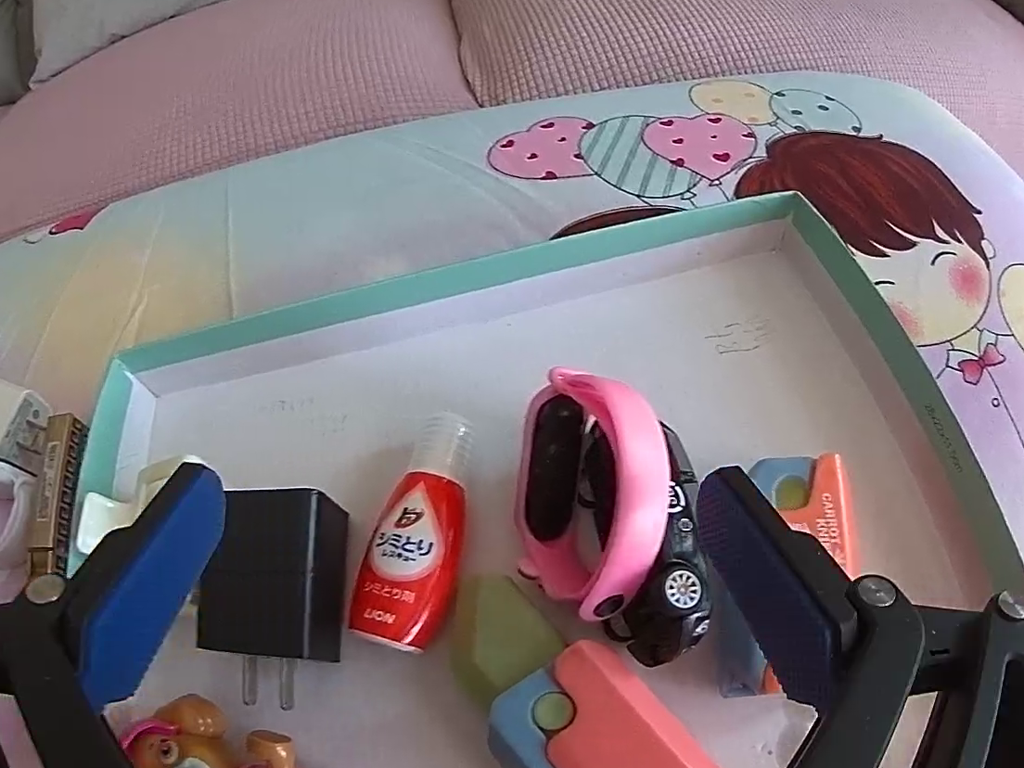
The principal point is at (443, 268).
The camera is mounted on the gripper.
position of the red-and-white bottle wrt camera, x right, y up, z forward, units cm? [-1.2, -7.2, 14.7]
Find the pink watch in the camera frame (x right, y up, z forward) and report its coordinates in cm. [3.2, -2.6, 14.7]
What is the position of the dark adapter expressed in the camera frame? Axes: x right, y up, z forward. Answer in cm. [-5.1, -8.0, 14.0]
